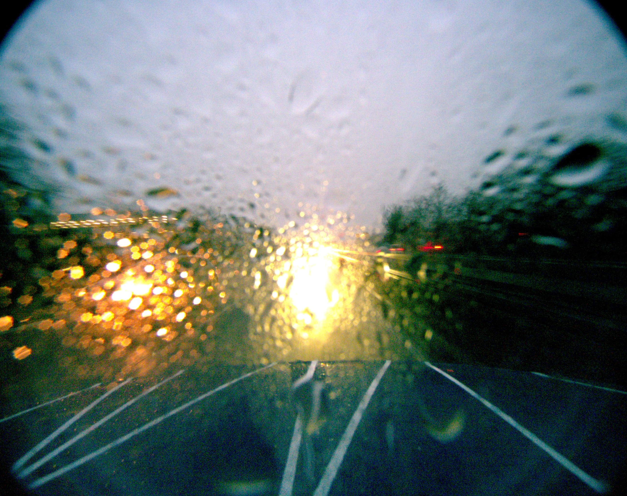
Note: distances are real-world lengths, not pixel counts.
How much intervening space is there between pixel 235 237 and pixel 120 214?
3526cm

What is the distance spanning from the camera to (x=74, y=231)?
1701 cm

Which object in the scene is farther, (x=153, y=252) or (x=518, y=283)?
(x=153, y=252)

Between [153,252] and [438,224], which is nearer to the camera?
[153,252]

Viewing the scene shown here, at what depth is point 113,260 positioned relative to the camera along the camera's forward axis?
20.2 meters

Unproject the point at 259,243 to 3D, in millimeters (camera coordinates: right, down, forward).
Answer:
(-17948, -2318, 71737)

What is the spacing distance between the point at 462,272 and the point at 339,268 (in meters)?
13.1

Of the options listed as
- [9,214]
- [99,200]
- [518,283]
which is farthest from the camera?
[99,200]

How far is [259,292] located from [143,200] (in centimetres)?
2594

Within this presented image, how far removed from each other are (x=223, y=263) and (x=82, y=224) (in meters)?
12.6

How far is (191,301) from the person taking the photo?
272 inches

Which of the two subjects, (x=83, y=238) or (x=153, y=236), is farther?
(x=153, y=236)

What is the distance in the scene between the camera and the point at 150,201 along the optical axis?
27873 millimetres

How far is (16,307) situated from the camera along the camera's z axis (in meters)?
7.37

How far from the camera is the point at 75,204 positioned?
16981 millimetres

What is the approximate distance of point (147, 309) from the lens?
517cm

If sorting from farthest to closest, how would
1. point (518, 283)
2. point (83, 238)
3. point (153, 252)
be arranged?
point (153, 252)
point (83, 238)
point (518, 283)

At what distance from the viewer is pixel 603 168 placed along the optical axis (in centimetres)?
1583

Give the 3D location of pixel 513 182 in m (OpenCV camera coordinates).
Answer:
(21.05, -7.18, 23.36)

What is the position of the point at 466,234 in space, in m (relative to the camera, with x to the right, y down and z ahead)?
(20.97, -2.20, 30.44)

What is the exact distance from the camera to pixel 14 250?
1275 centimetres

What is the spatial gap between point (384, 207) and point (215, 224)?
182 feet

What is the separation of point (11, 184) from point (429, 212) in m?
48.6
